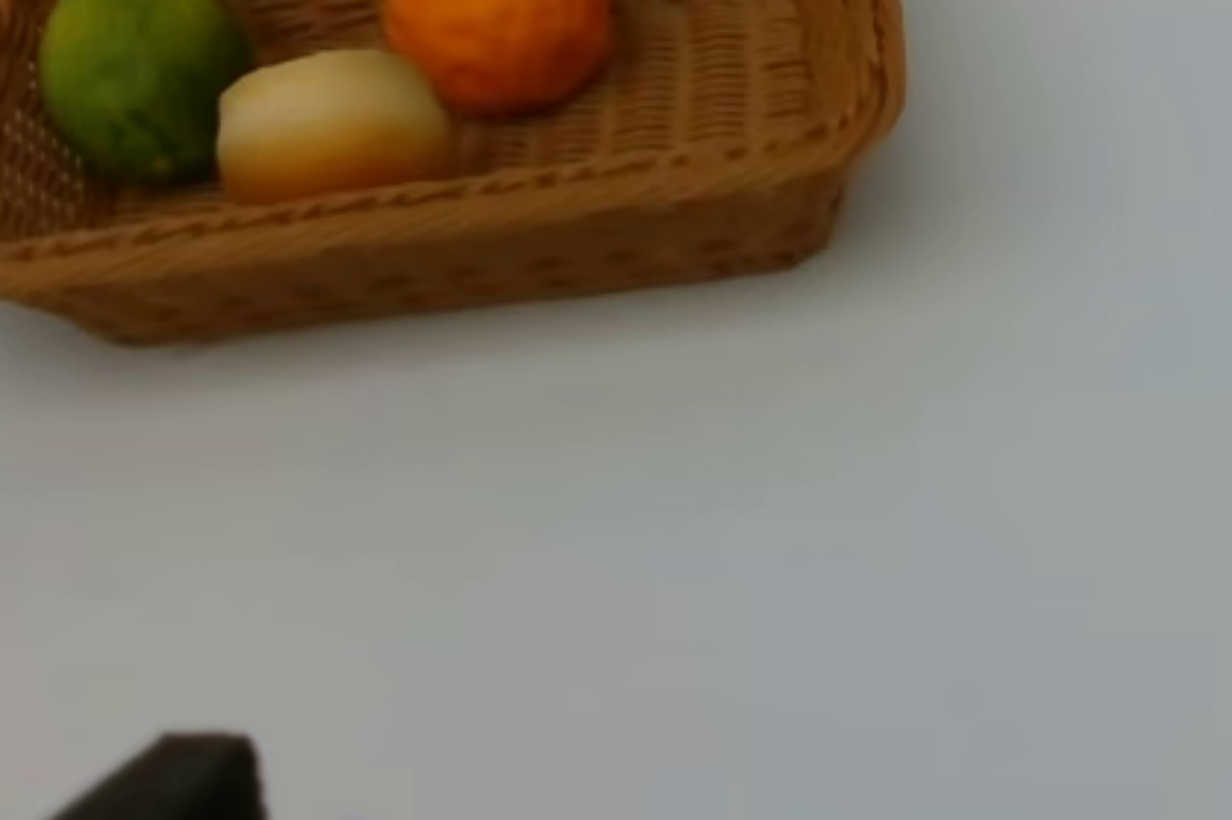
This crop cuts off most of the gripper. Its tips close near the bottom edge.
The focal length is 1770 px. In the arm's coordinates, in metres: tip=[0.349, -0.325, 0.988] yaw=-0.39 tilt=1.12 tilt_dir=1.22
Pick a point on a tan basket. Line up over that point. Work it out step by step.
Tan basket: pixel (698, 166)
Where the gripper would land: below the image
Gap right in the image ≈ -0.060 m
Gap up in the image ≈ 0.304 m
Image right, in the arm's axes = (cos(yaw), sin(yaw)) = (cos(-0.39), sin(-0.39)) = (0.925, -0.380)
Image up, in the arm's axes = (-sin(yaw), cos(yaw)) = (0.380, 0.925)
Move = gap right × image right + gap up × image up = -0.060 × (0.925, -0.380) + 0.304 × (0.380, 0.925) = (0.060, 0.304) m
Goal = tip + move = (0.349, -0.325) + (0.060, 0.304) = (0.409, -0.021) m
Distance to move = √(0.060² + 0.304²) = 0.310 m
Lined up before the move (within 0.02 m)? 0.310 ≥ 0.02, so no
